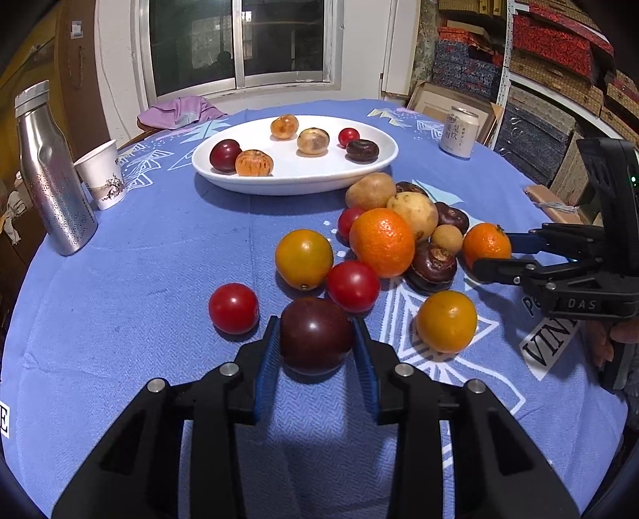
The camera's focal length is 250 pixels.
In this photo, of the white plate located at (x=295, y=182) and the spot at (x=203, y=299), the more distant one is the white plate located at (x=295, y=182).
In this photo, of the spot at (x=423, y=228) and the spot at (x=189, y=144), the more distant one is the spot at (x=189, y=144).
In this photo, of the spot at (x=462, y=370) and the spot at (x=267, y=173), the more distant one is the spot at (x=267, y=173).
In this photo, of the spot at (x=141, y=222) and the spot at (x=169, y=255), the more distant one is the spot at (x=141, y=222).
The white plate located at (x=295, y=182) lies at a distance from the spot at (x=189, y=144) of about 320mm.
